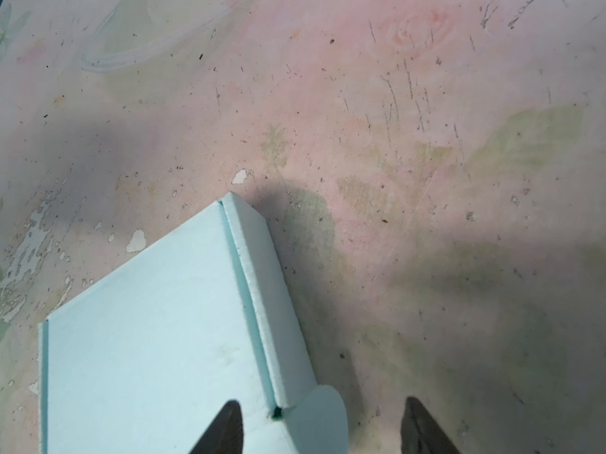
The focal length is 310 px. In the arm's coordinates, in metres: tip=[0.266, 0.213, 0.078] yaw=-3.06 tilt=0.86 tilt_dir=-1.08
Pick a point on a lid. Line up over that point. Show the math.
Lid: at (154, 355)
Where the gripper would land: (370, 386)
Offset right in the picture ~ -0.097 m
Offset up in the picture ~ 0.014 m
Picture right, in the arm's axes = (cos(yaw), sin(yaw)) = (cos(-3.06), sin(-3.06)) = (-0.997, -0.082)
Picture up, in the arm's axes = (-sin(yaw), cos(yaw)) = (0.082, -0.997)
Move = offset right * picture right + offset up * picture up = -0.097 * (-0.997, -0.082) + 0.014 * (0.082, -0.997) = (0.098, -0.006) m
Target = tip + move = (0.266, 0.213) + (0.098, -0.006) = (0.364, 0.207) m
Length of the move = sqrt(0.098**2 + (-0.006)**2) = 0.098 m
Lined up before the move (within 0.02 m)? 0.098 >= 0.02, so no
